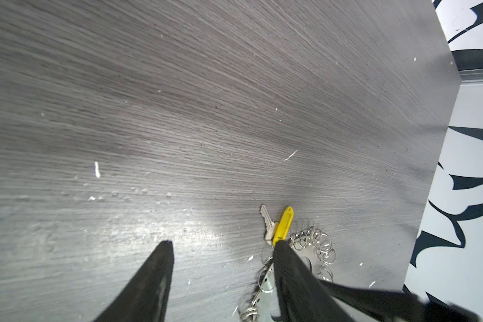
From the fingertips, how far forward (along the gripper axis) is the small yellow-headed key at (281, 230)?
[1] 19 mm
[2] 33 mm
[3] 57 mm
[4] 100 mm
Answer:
[4]
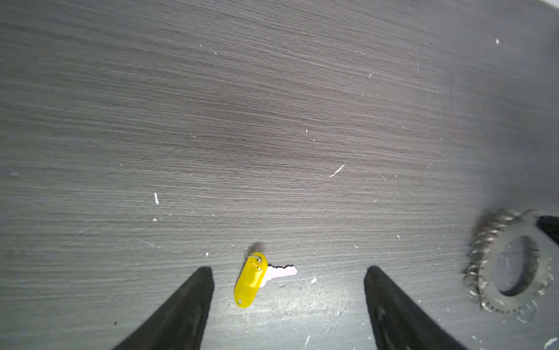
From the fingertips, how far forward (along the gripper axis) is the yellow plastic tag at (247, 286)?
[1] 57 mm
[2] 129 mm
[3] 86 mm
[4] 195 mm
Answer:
[1]
